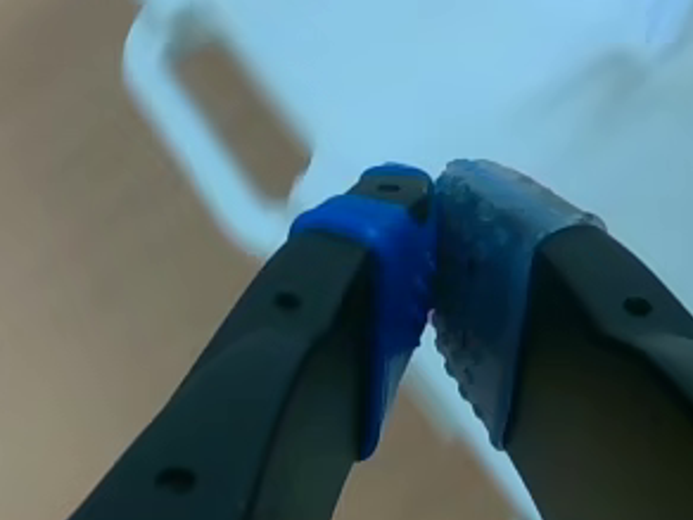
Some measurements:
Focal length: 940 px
Distance of pixel [369, 321] from the lens? [m] Digits only.

0.109

depth from camera for pixel [193, 423]
[m] Digits only.

0.077

Taking 0.03 metres as the threshold, is pixel [193, 502] beyond it from the camera? Reply YES or NO.

YES

For this image, determine the depth of pixel [634, 402]. [m] Digits only.

0.084

From the camera's point of view, is pixel [119, 290] more than 0.4 metres away? Reply YES or NO.

YES

Let me know the depth of pixel [174, 271]. [m] Digits only.

0.601

